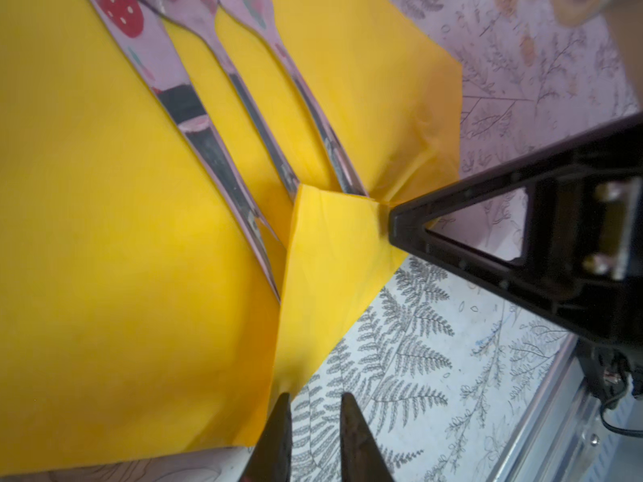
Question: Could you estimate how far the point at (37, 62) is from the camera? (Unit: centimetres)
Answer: Roughly 8.0 centimetres from the viewpoint.

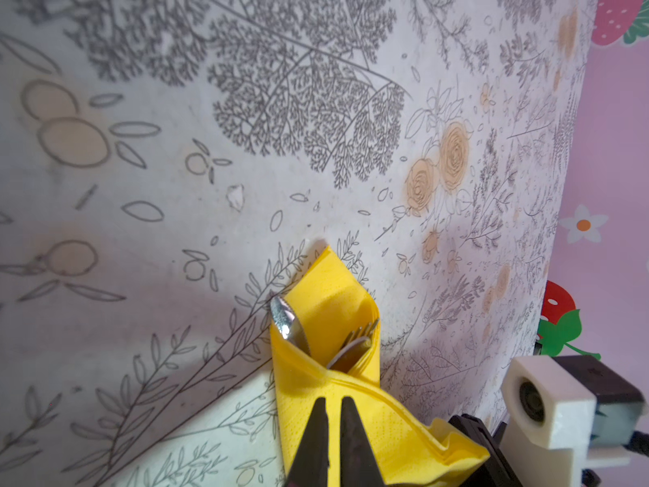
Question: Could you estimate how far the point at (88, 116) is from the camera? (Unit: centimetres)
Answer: Roughly 6.4 centimetres from the viewpoint.

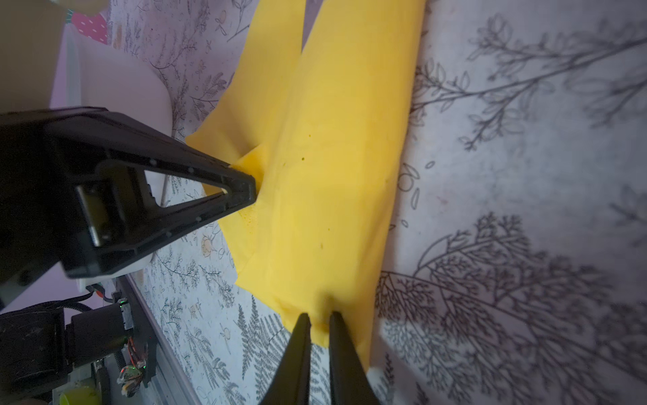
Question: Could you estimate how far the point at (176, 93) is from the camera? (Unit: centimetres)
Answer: Roughly 22.0 centimetres from the viewpoint.

